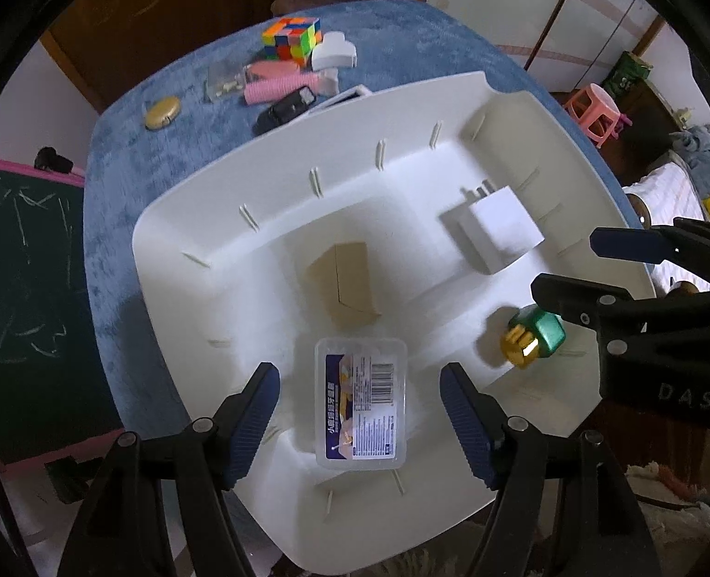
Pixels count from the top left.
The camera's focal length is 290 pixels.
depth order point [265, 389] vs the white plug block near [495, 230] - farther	The white plug block near [495, 230].
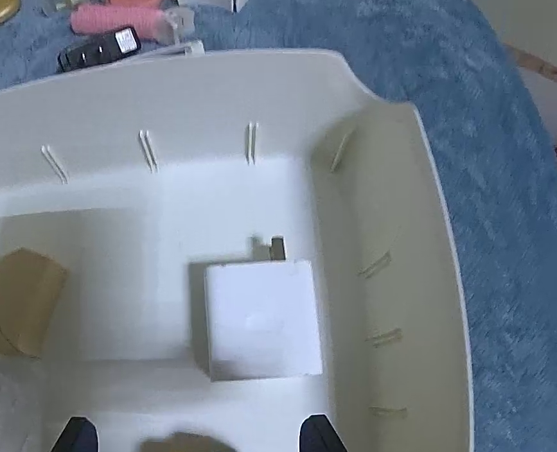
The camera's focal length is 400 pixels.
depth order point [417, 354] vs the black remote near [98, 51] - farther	The black remote near [98, 51].
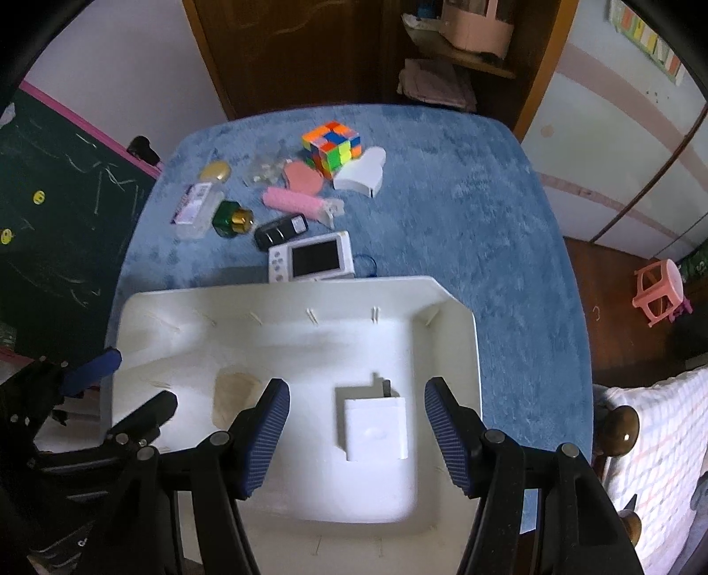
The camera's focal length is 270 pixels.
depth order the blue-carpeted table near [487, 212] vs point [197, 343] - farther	The blue-carpeted table near [487, 212].
